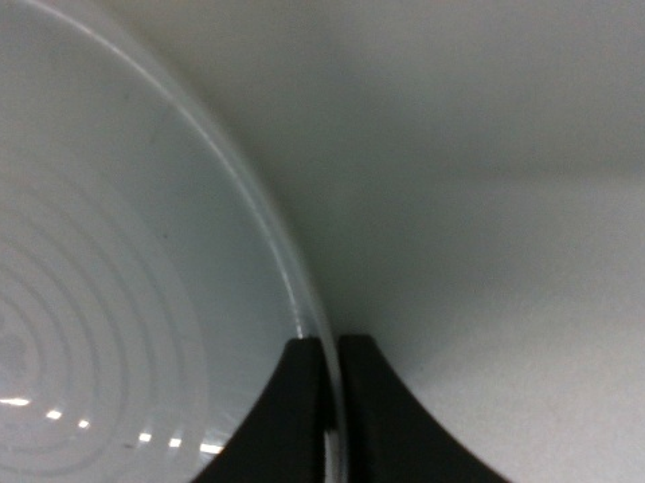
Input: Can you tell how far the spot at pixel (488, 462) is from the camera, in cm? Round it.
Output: 12 centimetres
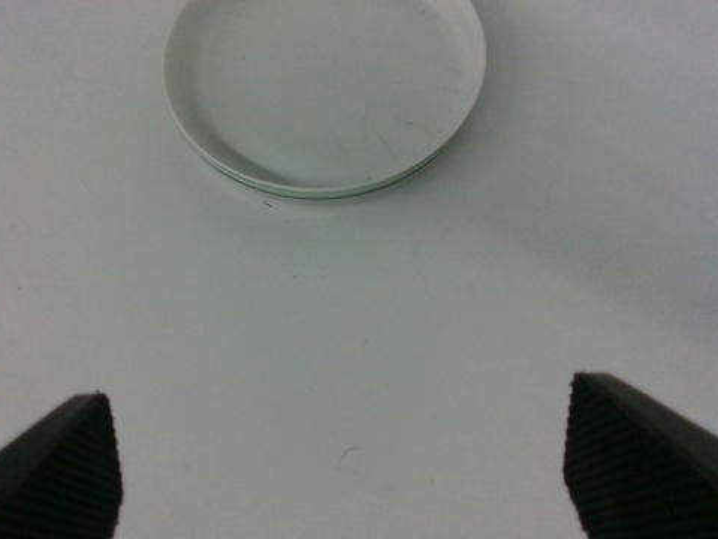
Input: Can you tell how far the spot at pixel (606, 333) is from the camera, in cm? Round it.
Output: 36 centimetres
